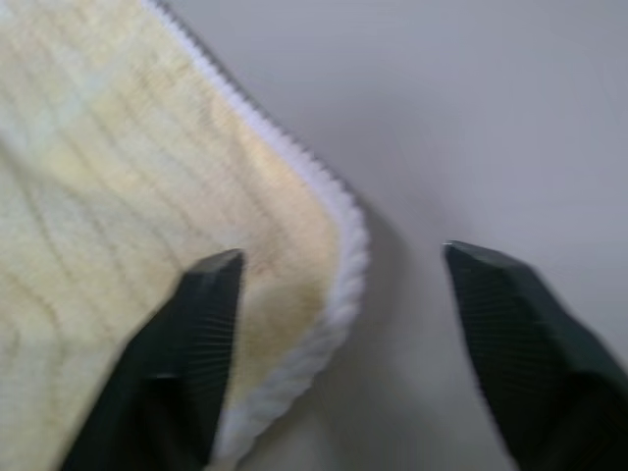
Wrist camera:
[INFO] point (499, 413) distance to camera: 7.5 centimetres
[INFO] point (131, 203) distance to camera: 14.1 centimetres
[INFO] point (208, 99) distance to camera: 16.7 centimetres
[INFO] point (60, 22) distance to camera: 20.2 centimetres
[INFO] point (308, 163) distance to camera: 14.9 centimetres
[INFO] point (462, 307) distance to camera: 9.2 centimetres
